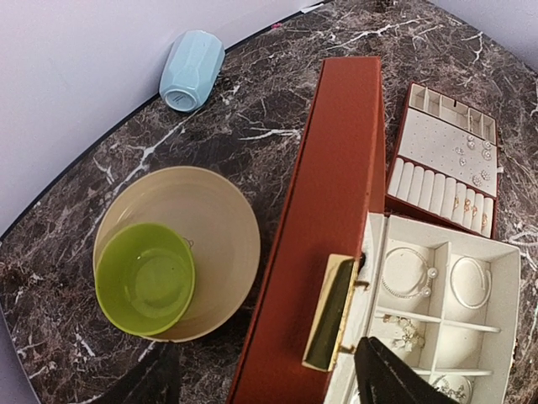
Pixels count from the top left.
- To blur out the part of the green bowl at 145,277 for privacy, which half of the image can stay sharp, right or left?
= right
- If you stood beside the camera facing the same way as the lens, which side is the green bowl at 145,277 on, right or left?
= left
